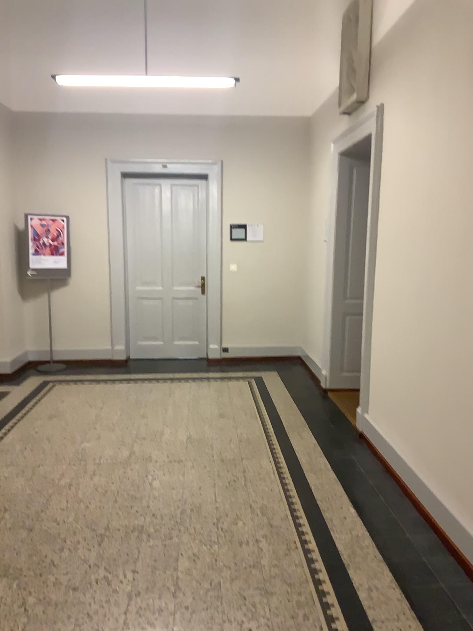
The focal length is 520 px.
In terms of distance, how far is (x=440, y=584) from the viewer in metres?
2.37

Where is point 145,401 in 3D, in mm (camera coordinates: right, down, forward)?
(-850, 879, 4938)

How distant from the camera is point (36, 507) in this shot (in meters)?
3.02

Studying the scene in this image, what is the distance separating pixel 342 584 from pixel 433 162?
2226 mm

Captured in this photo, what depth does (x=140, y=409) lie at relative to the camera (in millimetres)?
4719

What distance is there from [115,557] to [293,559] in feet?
2.84

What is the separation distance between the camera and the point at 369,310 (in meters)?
3.84

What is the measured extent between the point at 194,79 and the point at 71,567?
3887 mm

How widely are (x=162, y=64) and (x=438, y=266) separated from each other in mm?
2746

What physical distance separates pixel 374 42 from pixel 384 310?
199 centimetres

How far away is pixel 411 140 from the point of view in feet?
10.6

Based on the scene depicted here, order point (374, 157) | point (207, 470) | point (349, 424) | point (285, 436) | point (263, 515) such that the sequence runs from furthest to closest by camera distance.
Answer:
point (349, 424) > point (285, 436) > point (374, 157) > point (207, 470) > point (263, 515)

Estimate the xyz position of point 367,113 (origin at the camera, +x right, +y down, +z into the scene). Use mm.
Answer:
(1007, -1493, 4008)

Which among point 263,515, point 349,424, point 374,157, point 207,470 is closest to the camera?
point 263,515

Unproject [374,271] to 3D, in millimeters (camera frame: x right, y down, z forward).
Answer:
(998, -269, 3760)

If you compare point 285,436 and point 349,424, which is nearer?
point 285,436

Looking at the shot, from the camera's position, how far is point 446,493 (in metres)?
2.74

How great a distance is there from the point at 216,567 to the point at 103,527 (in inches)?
28.0

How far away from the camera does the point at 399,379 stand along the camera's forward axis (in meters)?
3.42

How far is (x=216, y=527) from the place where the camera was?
281 centimetres

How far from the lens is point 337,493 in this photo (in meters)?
3.19

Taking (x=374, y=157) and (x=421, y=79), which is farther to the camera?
(x=374, y=157)

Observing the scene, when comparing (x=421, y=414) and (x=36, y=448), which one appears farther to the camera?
(x=36, y=448)
